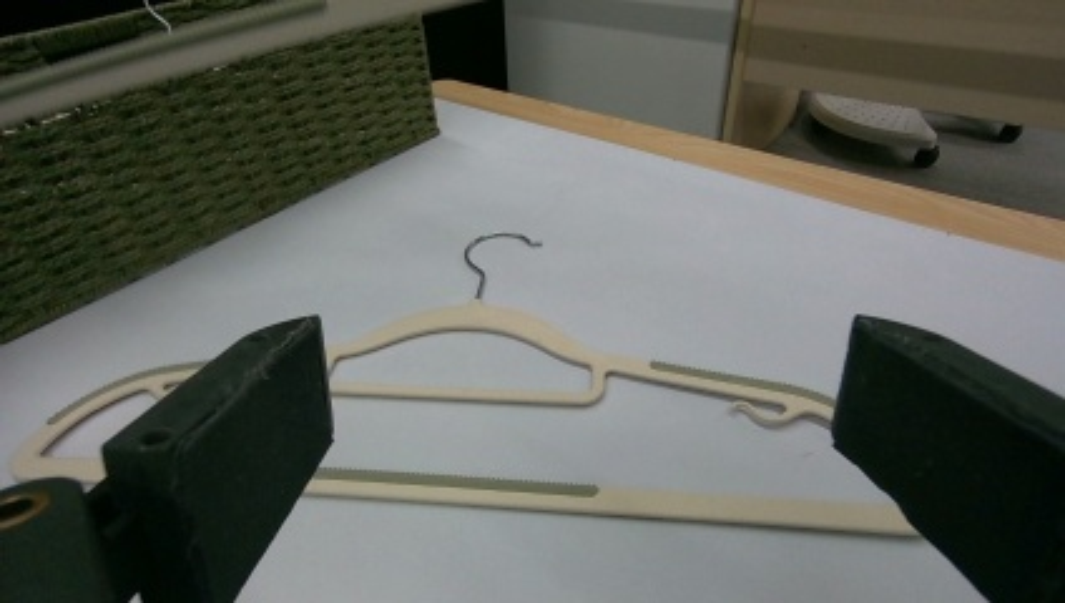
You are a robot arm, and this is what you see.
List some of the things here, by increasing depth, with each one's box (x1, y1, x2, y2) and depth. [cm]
beige clothes hanger: [10, 234, 917, 535]; 25.9 cm
green woven basket: [0, 18, 437, 342]; 34.2 cm

